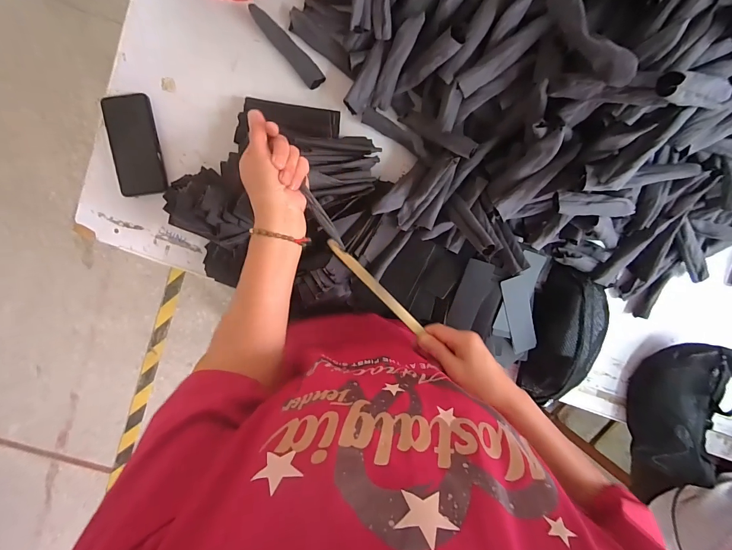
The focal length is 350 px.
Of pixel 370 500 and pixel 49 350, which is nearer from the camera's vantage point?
pixel 370 500

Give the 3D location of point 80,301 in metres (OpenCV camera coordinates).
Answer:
(-1.188, 0.110, 1.437)

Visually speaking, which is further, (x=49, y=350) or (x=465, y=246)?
(x=49, y=350)

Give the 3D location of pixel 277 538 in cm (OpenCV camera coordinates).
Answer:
(-5.3, 15.9, 20.9)

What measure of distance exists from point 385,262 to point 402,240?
0.161 feet

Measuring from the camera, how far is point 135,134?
598 mm

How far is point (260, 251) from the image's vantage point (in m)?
0.389

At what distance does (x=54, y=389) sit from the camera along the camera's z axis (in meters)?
1.566

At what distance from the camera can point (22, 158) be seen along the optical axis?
140.8cm

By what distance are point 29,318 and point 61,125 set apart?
832 mm

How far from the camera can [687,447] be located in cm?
69.7

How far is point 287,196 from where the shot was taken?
15.93 inches

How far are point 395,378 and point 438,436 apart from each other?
7.6 centimetres

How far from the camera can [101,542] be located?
0.213 meters

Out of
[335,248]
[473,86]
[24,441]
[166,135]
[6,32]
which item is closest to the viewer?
[335,248]

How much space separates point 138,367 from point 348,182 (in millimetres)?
1450

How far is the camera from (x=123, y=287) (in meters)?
1.452

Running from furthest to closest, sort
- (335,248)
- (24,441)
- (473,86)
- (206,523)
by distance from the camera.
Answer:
(24,441) > (473,86) > (335,248) > (206,523)

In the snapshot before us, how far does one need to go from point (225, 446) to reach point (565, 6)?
60.3 cm

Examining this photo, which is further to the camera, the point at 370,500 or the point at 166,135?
the point at 166,135

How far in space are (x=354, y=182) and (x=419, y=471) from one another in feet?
1.430

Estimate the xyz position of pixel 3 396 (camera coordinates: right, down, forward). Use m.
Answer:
(-1.612, 0.540, 1.538)

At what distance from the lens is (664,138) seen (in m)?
0.457
